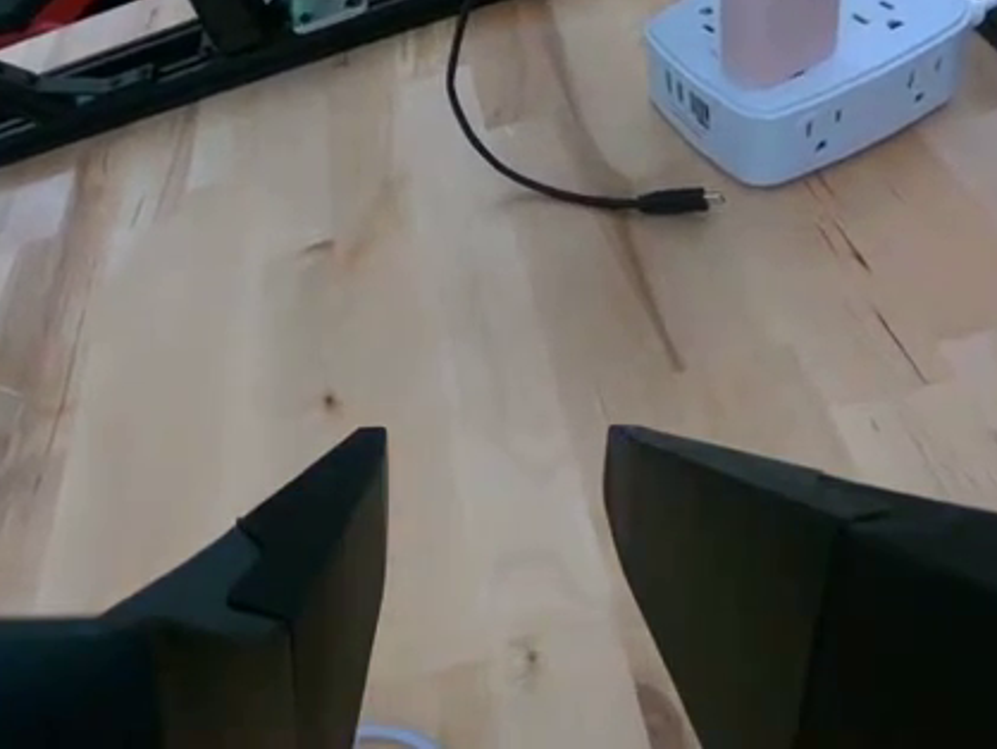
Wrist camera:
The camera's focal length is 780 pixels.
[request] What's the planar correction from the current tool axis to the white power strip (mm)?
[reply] 130mm to the right, then 20mm up
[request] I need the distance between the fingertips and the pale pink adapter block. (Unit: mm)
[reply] 261mm
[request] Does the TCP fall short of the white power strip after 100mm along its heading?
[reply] Yes
